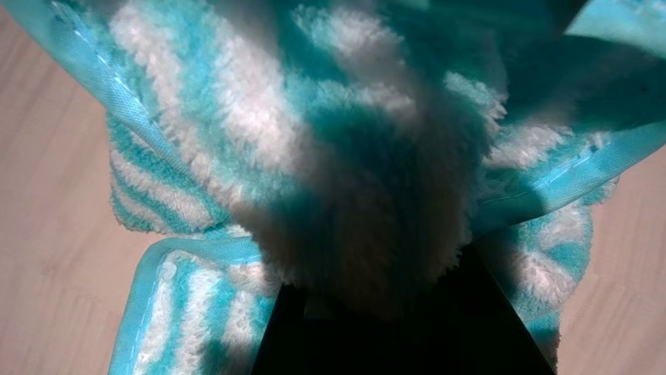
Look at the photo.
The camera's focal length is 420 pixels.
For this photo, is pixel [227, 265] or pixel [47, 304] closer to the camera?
Pixel [227, 265].
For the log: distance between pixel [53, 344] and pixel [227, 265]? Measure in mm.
97 mm.
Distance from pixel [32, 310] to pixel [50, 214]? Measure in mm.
39 mm.
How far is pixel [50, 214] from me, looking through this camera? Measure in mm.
171 mm.
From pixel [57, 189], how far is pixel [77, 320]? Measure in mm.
53 mm.
